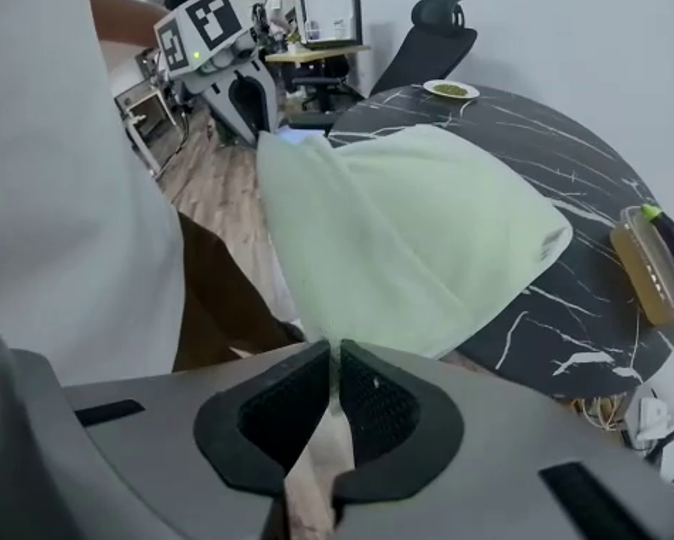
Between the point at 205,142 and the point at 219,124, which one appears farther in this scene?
the point at 205,142

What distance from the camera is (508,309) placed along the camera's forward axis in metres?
0.174

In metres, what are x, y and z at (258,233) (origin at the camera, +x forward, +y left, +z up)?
(1.211, 0.464, 0.208)

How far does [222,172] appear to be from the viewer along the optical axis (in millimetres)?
1623

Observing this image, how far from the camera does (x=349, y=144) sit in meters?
0.312

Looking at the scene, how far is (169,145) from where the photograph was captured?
229.4 cm

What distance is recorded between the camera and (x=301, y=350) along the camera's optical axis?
105mm

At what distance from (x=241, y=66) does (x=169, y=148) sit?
3360 mm

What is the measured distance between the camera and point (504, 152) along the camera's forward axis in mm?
280

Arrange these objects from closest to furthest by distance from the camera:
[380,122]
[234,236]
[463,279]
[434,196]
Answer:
[463,279], [434,196], [380,122], [234,236]

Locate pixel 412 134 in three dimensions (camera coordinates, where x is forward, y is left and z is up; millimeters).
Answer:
(316, -134, 233)

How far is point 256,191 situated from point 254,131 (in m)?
1.335

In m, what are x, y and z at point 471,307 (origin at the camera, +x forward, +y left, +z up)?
(0.181, -0.123, -0.037)

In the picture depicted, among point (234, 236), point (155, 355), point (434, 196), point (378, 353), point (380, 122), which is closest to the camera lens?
point (378, 353)

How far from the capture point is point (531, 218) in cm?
21.1

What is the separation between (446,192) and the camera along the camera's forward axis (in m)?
0.242

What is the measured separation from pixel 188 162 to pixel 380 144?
8.182 ft

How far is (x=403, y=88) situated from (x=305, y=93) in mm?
2482

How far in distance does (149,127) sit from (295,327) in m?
4.844

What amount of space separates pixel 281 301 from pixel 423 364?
958 mm

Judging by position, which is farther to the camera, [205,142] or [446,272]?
[205,142]

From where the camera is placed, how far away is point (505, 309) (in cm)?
17.4
